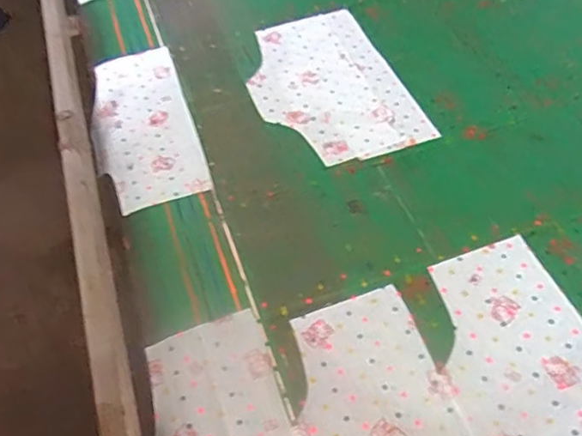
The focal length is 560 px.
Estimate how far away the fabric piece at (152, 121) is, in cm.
82.1
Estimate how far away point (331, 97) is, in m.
0.835
